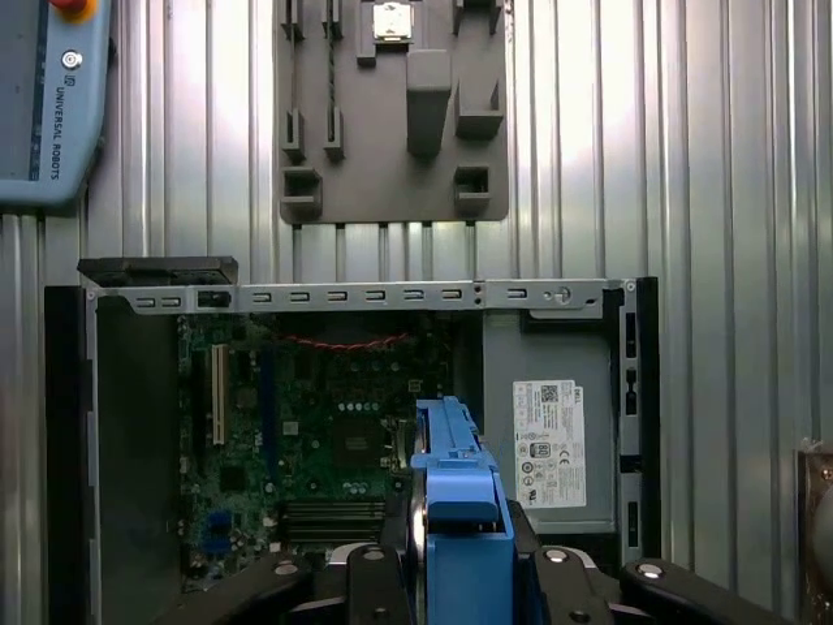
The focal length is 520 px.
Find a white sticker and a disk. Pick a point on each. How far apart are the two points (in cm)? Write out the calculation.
White sticker: at (549, 444), depth: about 31.1 cm
Disk: at (460, 495), depth: about 12.4 cm
Difference in the image plane: about 7.8 cm
Depth difference = 31.1 - 12.4 = 18.7 cm
Straight-line distance = sqrt(difference in the image plane^2 + depth difference^2) = sqrt(7.8^2 + 18.7^2) = 20.3 cm
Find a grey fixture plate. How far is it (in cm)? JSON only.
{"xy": [392, 117], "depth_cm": 46.2}
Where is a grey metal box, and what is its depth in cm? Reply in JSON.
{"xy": [547, 373], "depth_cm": 31.1}
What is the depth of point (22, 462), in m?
0.470
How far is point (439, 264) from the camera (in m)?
0.467
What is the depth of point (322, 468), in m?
0.452
